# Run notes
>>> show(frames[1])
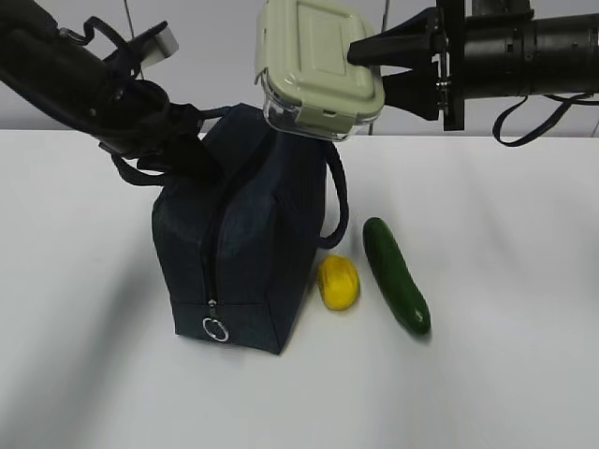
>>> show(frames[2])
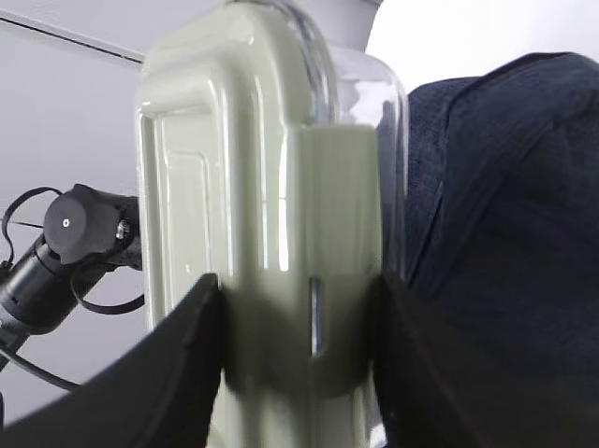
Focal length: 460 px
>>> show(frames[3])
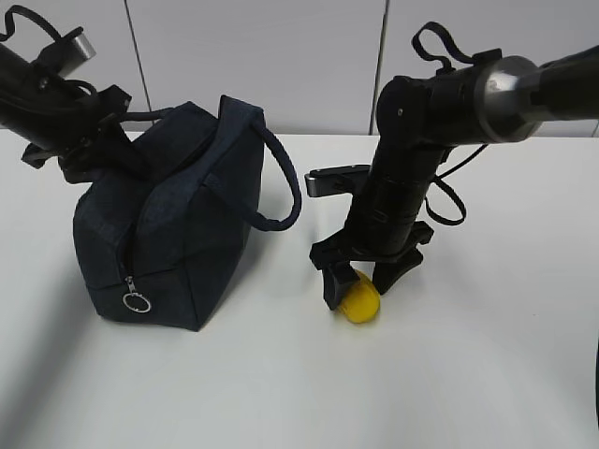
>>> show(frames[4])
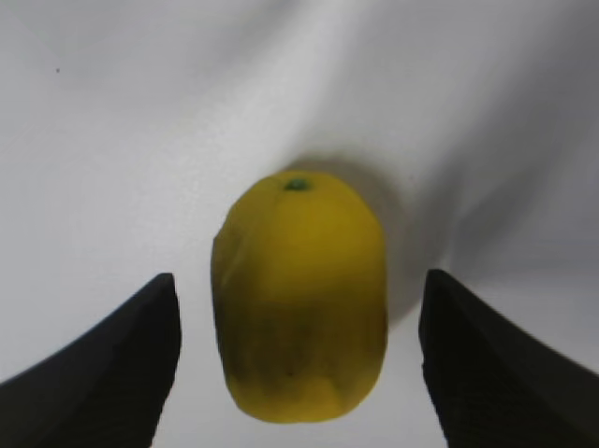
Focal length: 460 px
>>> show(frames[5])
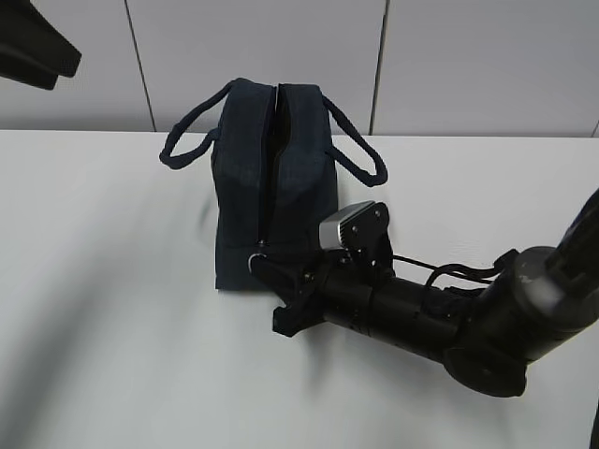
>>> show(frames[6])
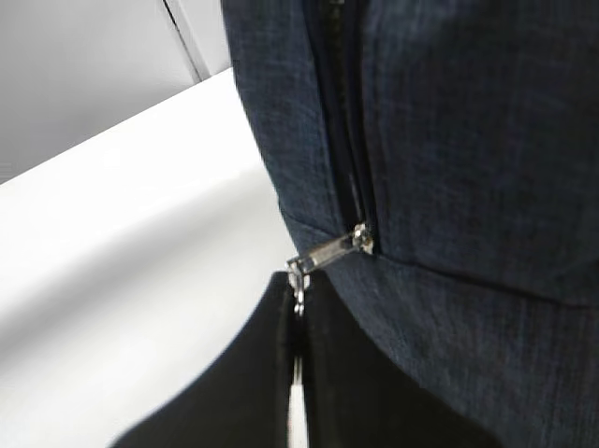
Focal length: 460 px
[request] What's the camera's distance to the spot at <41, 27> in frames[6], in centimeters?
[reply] 63.3 cm.
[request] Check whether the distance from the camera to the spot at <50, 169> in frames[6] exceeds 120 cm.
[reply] No.
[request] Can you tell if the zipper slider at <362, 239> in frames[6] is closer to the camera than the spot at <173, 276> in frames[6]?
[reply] Yes.
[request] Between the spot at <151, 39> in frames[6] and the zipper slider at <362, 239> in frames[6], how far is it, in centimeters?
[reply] 65.6 cm.
